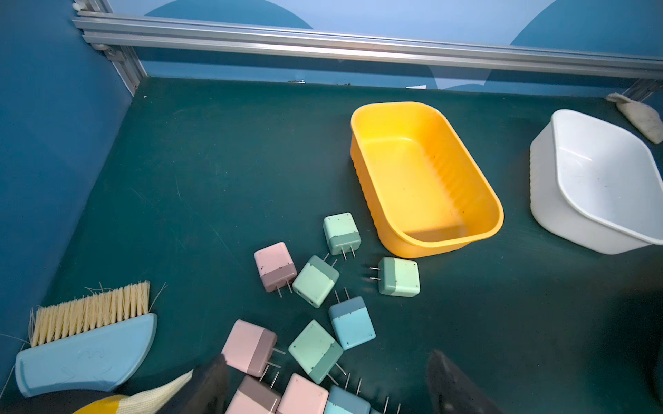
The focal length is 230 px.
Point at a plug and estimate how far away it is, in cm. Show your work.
Position in the image: (316, 281)
Edges: (301, 271), (330, 291)
Size in the image = sqrt((330 - 301)^2 + (291 - 271)^2) = 35 px
Actual size ≈ 4.0 cm
Depth = focal length * actual size / size in the image = 230 * 4.0 / 35 = 26.3 cm
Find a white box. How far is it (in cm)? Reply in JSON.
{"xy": [603, 179], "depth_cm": 42.1}
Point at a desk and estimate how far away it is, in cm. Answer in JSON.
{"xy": [215, 161], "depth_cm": 35.9}
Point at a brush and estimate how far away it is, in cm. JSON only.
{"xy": [86, 353], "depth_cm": 23.0}
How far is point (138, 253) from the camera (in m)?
0.286
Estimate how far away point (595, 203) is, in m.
0.398
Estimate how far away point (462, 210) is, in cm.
34.2
